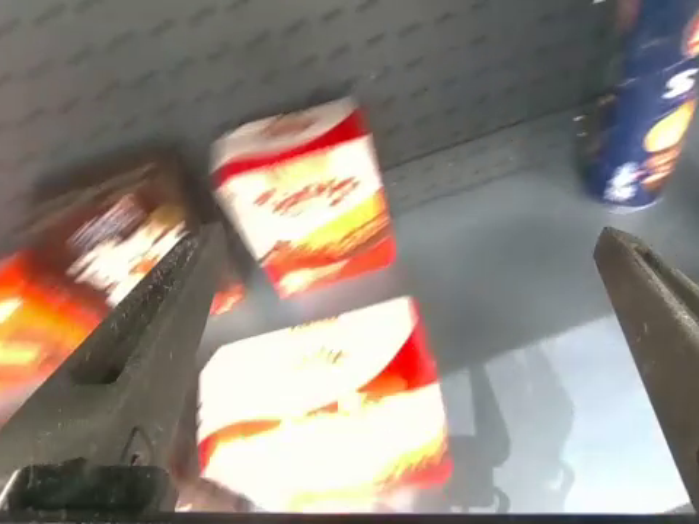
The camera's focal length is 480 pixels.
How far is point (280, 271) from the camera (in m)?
0.389
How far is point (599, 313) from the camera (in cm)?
33.7
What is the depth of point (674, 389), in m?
0.088
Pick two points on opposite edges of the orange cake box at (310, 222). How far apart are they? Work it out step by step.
True size ≈ 14.0 cm
Opposite edges: (279, 116), (328, 282)
Size in the image = sqrt((328 - 279)^2 + (282 - 116)^2) = 173 px
